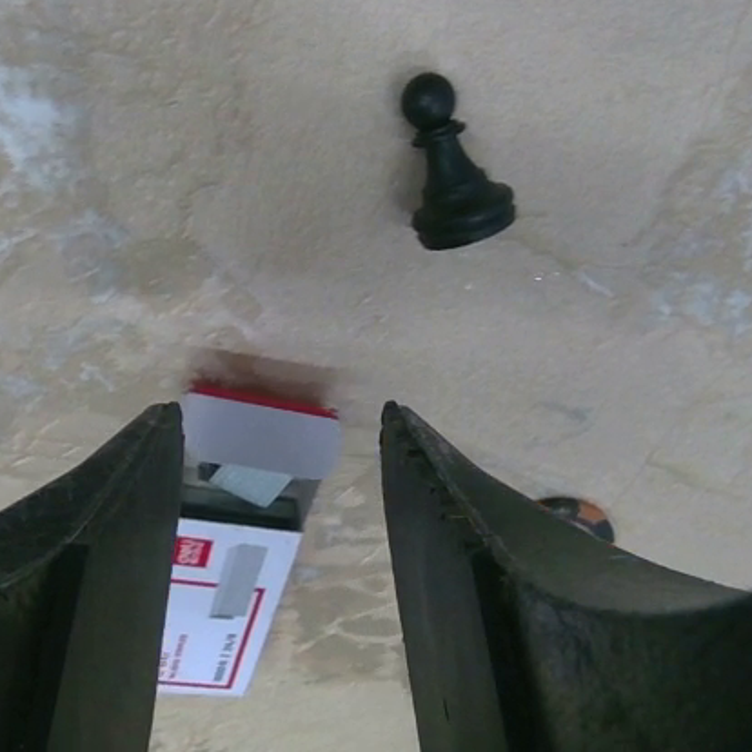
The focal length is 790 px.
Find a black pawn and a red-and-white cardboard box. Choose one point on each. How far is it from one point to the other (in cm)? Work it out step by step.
Black pawn: pixel (462, 215), depth: about 15.3 cm
Red-and-white cardboard box: pixel (264, 435), depth: about 18.4 cm
Gap in the image plane: about 6.1 cm
Depth gap = 18.4 - 15.3 = 3.1 cm
Straight-line distance = sqrt(gap in the image plane^2 + depth gap^2) = sqrt(6.1^2 + 3.1^2) = 6.8 cm
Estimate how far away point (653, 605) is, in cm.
6.1
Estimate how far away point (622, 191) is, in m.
0.174
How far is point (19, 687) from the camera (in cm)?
5.8
